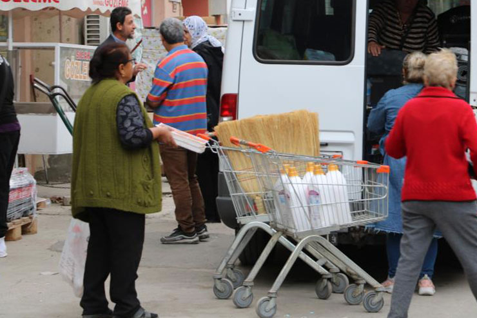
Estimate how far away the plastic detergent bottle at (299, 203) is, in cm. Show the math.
Edges: (293, 166), (303, 230)
Real size ≈ 37.6 cm
Size in the image = √((303 - 293)² + (230 - 166)²) = 65 px
Focal length ≈ 2080 px
Depth = focal length × real size / size in the image = 2080 × 37.6 / 65 = 1203.2 cm
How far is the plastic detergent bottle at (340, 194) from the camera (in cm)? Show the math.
Edges: (333, 164), (345, 224)
Real size ≈ 36.8 cm
Size in the image = √((345 - 333)² + (224 - 164)²) = 61 px
Depth = focal length × real size / size in the image = 2080 × 36.8 / 61 = 1254.8 cm
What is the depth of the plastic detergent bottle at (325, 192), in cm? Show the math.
Edges: (319, 165), (329, 227)
Real size ≈ 37.0 cm
Size in the image = √((329 - 319)² + (227 - 165)²) = 63 px
Depth = focal length × real size / size in the image = 2080 × 37.0 / 63 = 1221.6 cm
